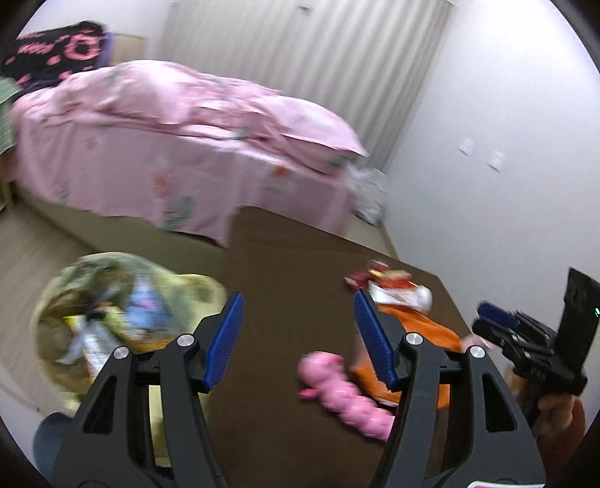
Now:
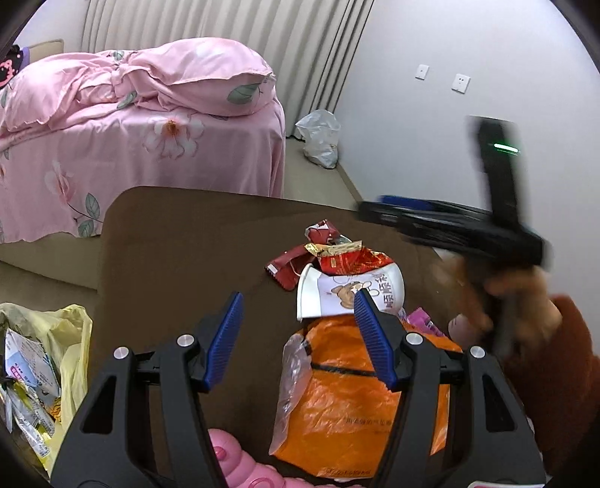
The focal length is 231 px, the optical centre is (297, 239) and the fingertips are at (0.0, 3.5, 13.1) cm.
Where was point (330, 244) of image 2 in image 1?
[386, 272]
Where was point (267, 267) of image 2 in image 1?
[346, 281]
